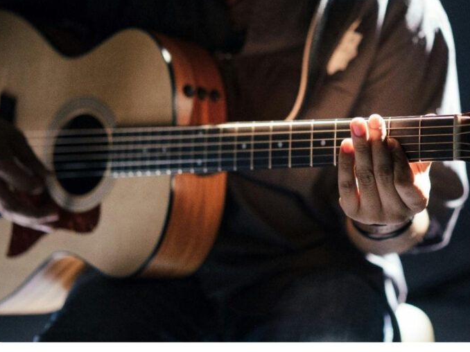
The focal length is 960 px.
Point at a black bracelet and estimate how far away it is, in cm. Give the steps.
Position in the image: (383, 234)
Edge pixels: (358, 232), (409, 228)
Apparent size = sqrt((409 - 358)^2 + (232 - 228)^2) = 51 px
Real size: about 6.4 cm
Depth = focal length * real size / apparent size = 960 * 6.4 / 51 = 120.5 cm
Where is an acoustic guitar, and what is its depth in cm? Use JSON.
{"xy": [184, 155], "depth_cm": 121.0}
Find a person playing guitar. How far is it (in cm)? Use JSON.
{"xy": [263, 77], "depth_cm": 125.4}
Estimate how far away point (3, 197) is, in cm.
130.6
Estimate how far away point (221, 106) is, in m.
1.245
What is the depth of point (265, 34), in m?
1.255
